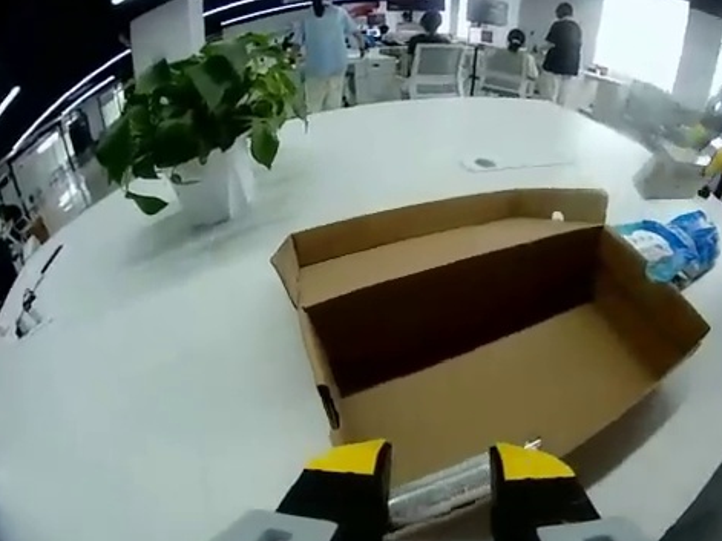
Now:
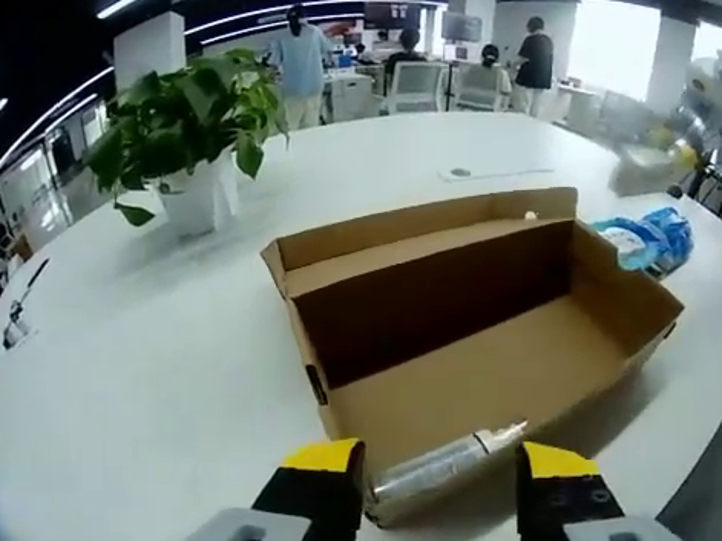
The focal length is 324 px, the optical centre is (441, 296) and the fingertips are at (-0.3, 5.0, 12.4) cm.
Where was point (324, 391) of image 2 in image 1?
[336, 410]
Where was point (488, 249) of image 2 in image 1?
[513, 255]
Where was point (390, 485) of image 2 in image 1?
[402, 498]
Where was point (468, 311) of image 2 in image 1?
[488, 318]
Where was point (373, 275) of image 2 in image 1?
[391, 283]
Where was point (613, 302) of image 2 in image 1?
[638, 315]
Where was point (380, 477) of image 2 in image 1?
[393, 491]
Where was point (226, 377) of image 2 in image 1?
[237, 377]
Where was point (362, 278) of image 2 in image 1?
[380, 286]
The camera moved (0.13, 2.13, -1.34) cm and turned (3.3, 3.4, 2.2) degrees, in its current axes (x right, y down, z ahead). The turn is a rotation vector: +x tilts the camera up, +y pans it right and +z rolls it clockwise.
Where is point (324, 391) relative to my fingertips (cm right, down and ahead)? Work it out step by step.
Match in image 1: (336, 410)
Lens distortion: small
Without the rotation = (336, 410) rotated by (-3.3, -3.4, -2.2) degrees = (317, 439)
Parallax in y = 439 - 391 = 48 px
Pixels from centre = 439 - 296 = 143 px
Depth = (focal length * move down - pixels from centre * move ahead) / parallax = (324 * 2.13 - 143 * (-1.34)) / 48 = (690.12 - (-191.62)) / 48 = 881.74 / 48 = 18.4 cm
Right of the camera ~ -7.2 cm
Down from the camera ~ 5.9 cm
From the fingertips = (right, down, depth) - fingertips = (-7.2, 5.9, 18.4) - (-0.3, 5.0, 12.4) = (-6.9, 0.9, 6.0) cm
Between the fingers? no
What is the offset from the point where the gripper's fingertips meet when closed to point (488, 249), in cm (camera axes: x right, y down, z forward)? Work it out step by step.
Match in image 1: (513, 255)
Lens distortion: small
Without the rotation = (513, 255) rotated by (-3.3, -3.4, -2.2) degrees = (491, 272)
Parallax in y = 272 - 249 = 23 px
Pixels from centre = 272 - 296 = -24 px
Depth = (focal length * move down - pixels from centre * move ahead) / parallax = (324 * 2.13 - (-24) * (-1.34)) / 23 = (690.12 - 32.16) / 23 = 657.96 / 23 = 28.6 cm
Right of the camera = (x - centre x) * depth / focal length = (488 - 441) * 28.6 / 324 = 4.1 cm
Down from the camera = (y - centre y) * depth / focal length = (249 - 296) * 28.6 / 324 = -4.1 cm
From the fingertips = (right, down, depth) - fingertips = (4.1, -4.1, 28.6) - (-0.3, 5.0, 12.4) = (4.4, -9.1, 16.2) cm
Between the fingers? no
